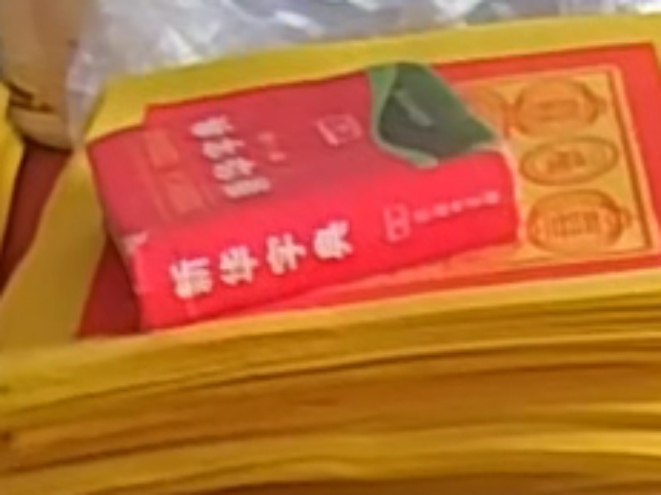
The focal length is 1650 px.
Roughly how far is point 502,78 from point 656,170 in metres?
0.107

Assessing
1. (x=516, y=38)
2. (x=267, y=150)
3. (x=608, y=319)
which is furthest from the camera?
(x=516, y=38)

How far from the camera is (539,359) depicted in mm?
526

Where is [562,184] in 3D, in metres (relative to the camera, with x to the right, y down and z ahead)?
(0.082, -0.022, 0.599)

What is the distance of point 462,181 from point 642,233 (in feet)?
0.208

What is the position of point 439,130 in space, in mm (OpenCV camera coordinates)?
(37, -40, 576)

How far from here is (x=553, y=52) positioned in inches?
27.44

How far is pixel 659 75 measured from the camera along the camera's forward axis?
2.169 ft

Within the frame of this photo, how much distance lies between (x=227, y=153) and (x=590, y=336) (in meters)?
0.147

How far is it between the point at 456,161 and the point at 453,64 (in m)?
0.158

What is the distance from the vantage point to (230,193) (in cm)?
55.6

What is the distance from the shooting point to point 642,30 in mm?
702

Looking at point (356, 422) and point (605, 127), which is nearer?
point (356, 422)

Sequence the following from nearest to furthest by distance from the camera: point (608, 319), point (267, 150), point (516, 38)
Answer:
point (608, 319) → point (267, 150) → point (516, 38)

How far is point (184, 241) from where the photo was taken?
21.17 inches

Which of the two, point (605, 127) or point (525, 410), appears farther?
point (605, 127)

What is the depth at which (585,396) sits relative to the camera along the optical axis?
0.525 metres

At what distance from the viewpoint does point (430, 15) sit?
0.731m

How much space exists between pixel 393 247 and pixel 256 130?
8.2 centimetres

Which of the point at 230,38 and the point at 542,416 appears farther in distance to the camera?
the point at 230,38

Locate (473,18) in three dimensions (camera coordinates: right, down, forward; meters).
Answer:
(0.062, -0.100, 0.735)

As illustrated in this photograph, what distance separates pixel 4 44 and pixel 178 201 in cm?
37.1

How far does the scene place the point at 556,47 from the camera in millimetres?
701
